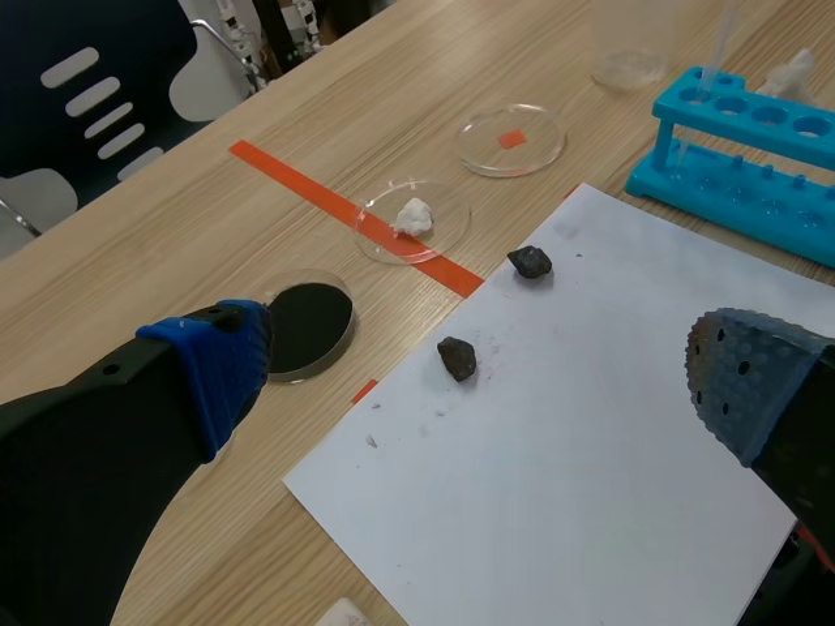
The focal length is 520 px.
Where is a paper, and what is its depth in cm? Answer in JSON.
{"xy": [557, 488], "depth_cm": 26.4}
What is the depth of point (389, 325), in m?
0.346
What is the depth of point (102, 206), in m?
0.494
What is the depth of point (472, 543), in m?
0.256
